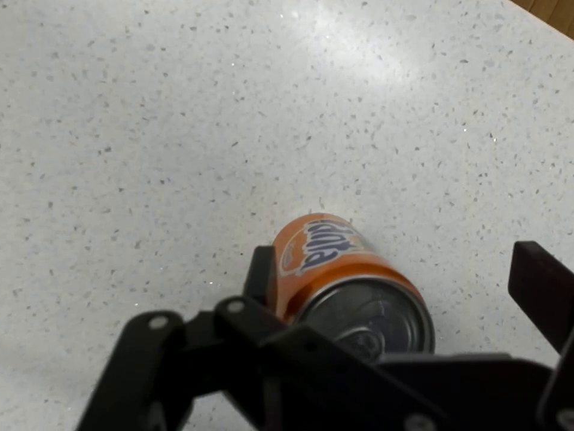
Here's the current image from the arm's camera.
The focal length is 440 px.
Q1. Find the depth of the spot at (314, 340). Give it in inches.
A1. About 3.7 inches.

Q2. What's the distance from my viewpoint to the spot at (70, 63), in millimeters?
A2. About 224 millimeters.

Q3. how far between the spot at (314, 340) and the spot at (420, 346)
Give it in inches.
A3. About 3.7 inches.

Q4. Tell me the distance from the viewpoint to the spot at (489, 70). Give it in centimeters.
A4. About 24.7 centimeters.

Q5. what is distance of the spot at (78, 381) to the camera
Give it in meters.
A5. About 0.255 meters.

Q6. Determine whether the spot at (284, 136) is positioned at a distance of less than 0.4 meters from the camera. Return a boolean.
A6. True

